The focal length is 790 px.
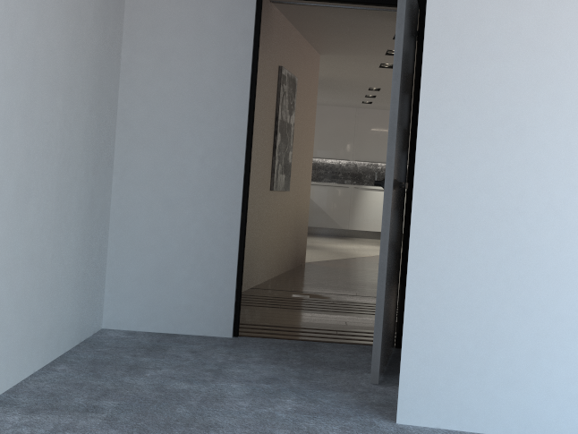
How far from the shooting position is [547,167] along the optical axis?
9.93 feet

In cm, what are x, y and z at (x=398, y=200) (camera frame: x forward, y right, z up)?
(417, 58, 9)

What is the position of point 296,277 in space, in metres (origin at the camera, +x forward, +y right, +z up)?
(7.89, 0.08, -0.61)

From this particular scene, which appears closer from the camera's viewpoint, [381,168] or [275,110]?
[275,110]

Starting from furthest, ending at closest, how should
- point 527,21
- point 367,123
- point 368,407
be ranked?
point 367,123 → point 368,407 → point 527,21

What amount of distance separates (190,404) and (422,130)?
1462 millimetres

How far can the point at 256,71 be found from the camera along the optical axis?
4.65 meters

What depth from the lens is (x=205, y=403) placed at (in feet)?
10.8

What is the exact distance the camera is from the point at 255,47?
4639mm

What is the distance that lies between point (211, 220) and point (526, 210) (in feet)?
6.99

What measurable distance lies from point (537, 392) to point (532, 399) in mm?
33

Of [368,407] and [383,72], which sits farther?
[383,72]

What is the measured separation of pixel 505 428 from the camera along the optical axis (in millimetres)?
3086

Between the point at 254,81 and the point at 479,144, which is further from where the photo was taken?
the point at 254,81

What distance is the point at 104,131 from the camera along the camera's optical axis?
174 inches

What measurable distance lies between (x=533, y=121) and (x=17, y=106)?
2041mm

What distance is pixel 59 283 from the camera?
3.87 m

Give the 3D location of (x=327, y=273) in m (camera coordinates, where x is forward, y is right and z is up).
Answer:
(8.49, 0.41, -0.61)

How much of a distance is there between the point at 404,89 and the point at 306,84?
4743 mm

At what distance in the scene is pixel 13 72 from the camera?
3.11m

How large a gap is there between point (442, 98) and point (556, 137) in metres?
0.47

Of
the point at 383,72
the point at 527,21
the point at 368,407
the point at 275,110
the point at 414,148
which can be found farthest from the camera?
the point at 383,72

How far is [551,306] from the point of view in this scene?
3.04m
